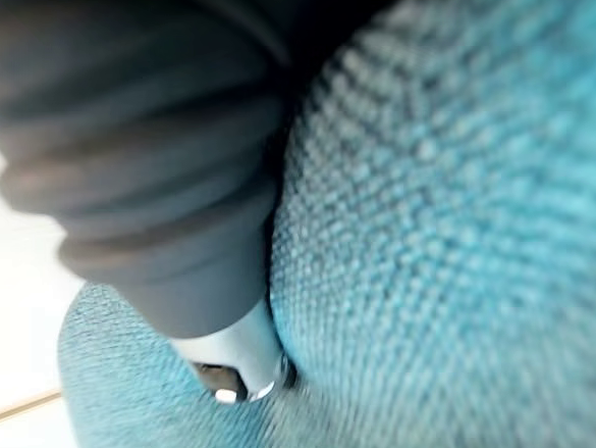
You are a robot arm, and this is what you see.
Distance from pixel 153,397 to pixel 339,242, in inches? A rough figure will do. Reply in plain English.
Taking depth into account, pixel 339,242 and pixel 153,397 are 4 inches apart.

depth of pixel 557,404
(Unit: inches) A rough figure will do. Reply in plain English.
Seen from the camera, pixel 557,404 lies at a depth of 1 inch.

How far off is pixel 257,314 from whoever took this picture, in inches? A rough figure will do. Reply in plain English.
Pixel 257,314 lies at roughly 3 inches from the camera.

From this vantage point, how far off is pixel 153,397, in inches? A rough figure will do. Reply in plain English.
Relative to the camera, pixel 153,397 sits at a depth of 4 inches.

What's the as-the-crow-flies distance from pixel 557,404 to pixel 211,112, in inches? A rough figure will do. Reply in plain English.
distance from pixel 557,404 to pixel 211,112 is roughly 2 inches

